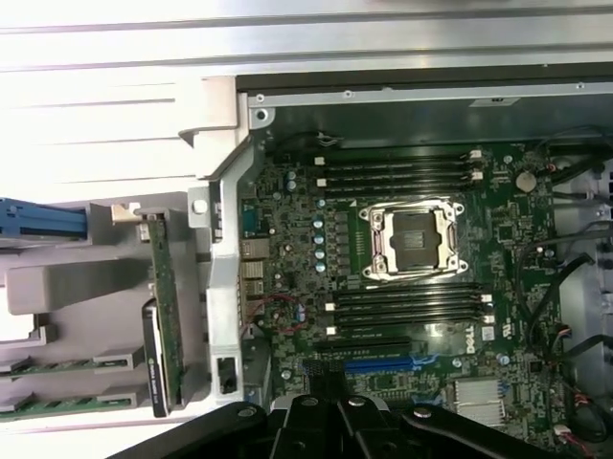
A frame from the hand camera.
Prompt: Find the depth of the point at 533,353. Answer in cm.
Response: 35.7 centimeters

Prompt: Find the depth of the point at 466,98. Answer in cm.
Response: 22.1 centimeters

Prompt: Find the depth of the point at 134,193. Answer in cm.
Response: 37.7 centimeters

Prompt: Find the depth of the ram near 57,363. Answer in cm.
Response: 35.9 centimeters

